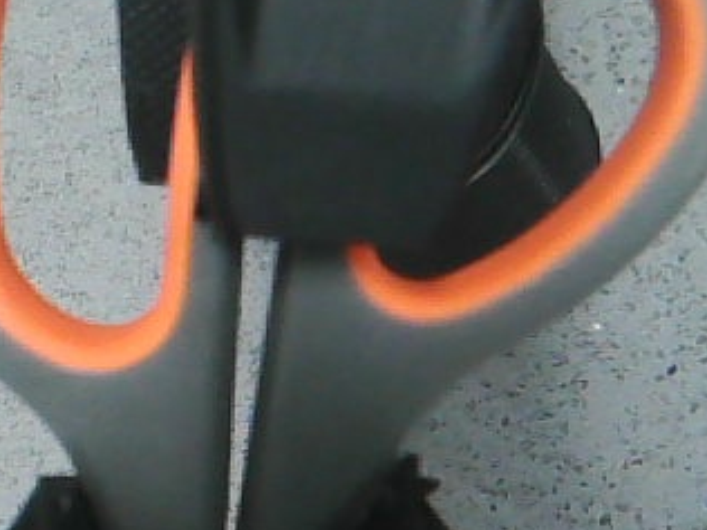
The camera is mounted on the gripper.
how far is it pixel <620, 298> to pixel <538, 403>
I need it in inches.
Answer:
1.5 inches.
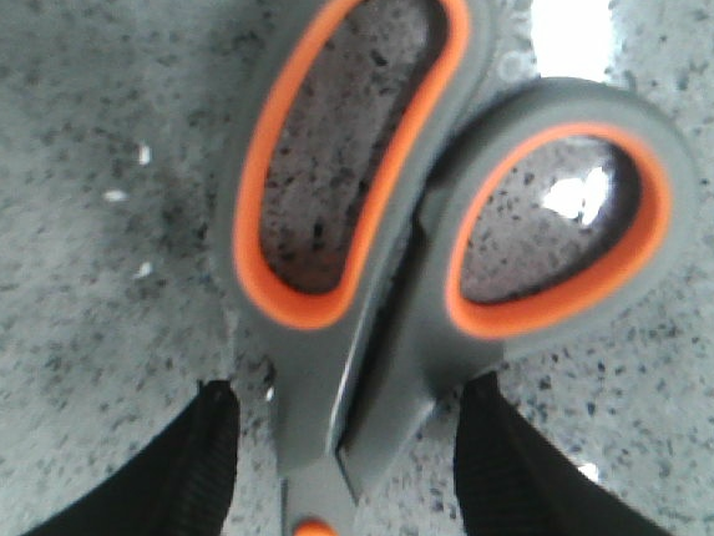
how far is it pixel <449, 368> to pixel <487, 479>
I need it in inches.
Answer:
0.9 inches.
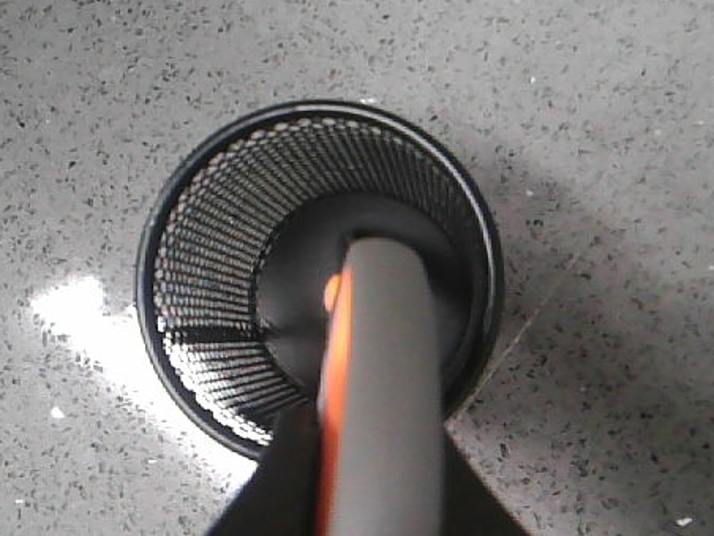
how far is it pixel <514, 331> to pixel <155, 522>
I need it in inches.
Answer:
5.7 inches.
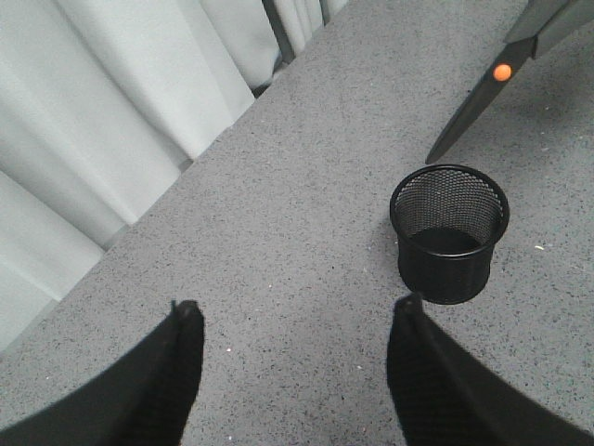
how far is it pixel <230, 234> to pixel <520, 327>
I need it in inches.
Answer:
11.7 inches.
